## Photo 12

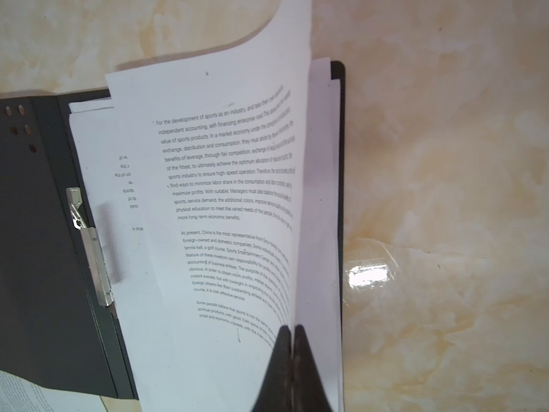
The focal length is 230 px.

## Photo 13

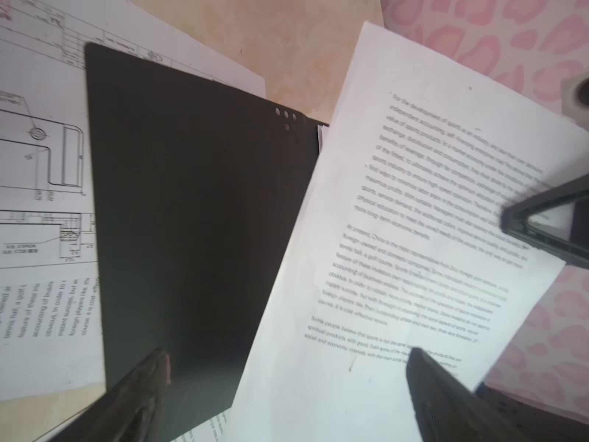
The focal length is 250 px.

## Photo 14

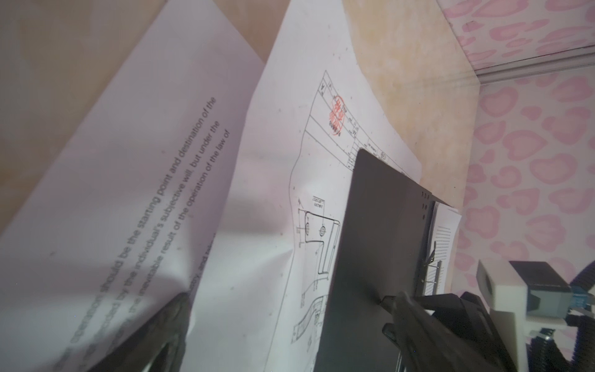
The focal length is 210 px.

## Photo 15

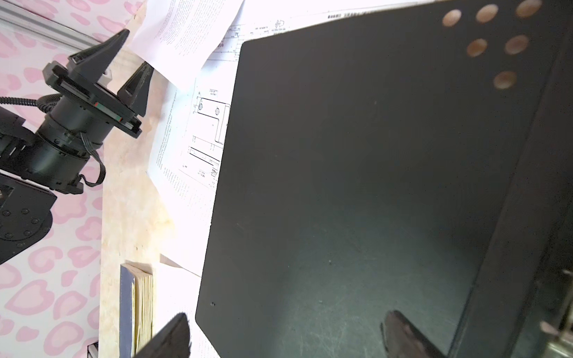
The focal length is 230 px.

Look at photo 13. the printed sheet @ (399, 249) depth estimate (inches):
7
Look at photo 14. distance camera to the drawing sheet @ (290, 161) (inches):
5
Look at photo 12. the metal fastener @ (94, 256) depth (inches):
8
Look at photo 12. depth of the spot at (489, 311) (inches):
6
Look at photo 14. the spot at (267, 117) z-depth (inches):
5
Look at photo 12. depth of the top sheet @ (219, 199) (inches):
7
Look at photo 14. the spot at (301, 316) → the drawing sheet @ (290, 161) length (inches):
4
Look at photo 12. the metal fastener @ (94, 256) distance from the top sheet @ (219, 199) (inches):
5
